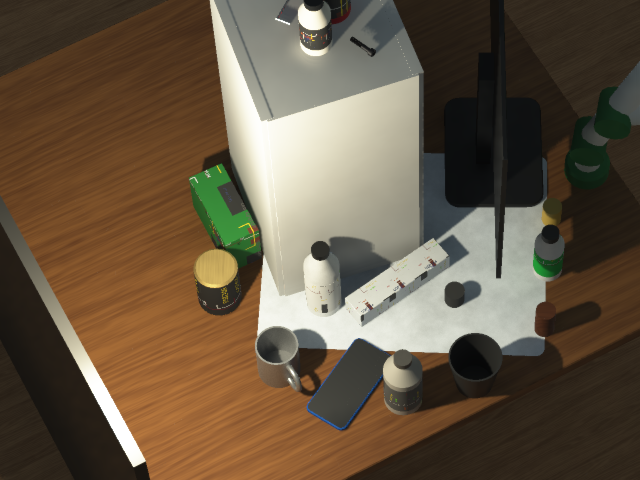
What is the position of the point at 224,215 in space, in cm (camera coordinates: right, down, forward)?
(-16.1, -4.1, 421.7)

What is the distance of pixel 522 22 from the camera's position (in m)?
5.255

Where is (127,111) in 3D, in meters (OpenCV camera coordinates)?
(-0.342, -0.228, 4.442)

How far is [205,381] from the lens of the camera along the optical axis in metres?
4.180

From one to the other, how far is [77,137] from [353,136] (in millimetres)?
727

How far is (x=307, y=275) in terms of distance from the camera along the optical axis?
4122 mm

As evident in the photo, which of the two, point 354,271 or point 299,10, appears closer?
point 299,10

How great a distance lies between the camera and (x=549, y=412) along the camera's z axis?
4.819m

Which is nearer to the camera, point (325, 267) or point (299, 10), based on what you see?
point (299, 10)

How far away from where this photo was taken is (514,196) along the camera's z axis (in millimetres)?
4318

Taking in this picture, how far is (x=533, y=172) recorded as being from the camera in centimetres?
434.0

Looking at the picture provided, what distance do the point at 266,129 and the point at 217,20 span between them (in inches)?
8.95

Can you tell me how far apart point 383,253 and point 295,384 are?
279 mm

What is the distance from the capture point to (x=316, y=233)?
13.449 ft

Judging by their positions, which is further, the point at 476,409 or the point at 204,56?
the point at 204,56

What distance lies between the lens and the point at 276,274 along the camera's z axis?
419.8 cm

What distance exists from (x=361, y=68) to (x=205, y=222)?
0.605 m
